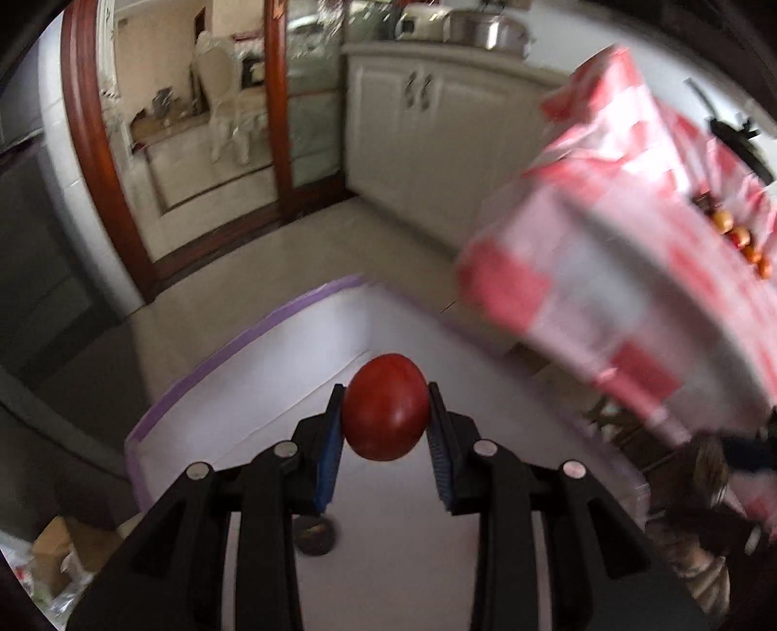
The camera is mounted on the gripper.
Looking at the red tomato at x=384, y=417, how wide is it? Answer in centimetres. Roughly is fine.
3 cm
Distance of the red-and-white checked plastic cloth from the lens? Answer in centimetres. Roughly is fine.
14 cm
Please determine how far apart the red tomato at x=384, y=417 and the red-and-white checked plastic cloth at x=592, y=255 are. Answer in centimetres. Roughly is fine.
14 cm
